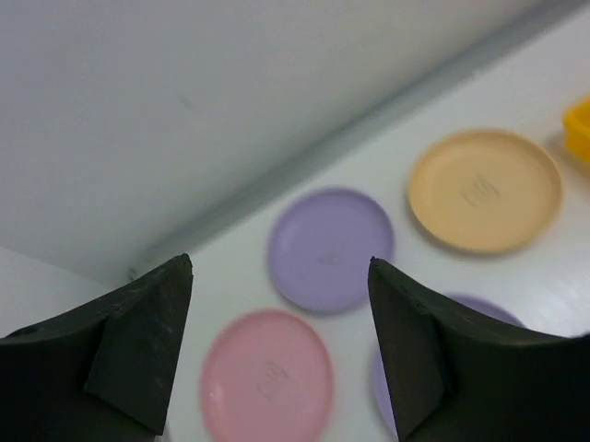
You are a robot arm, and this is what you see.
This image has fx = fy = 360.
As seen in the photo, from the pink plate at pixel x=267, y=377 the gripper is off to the right.
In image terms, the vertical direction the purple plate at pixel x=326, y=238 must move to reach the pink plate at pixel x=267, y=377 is down.
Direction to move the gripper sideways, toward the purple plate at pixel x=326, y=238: right.
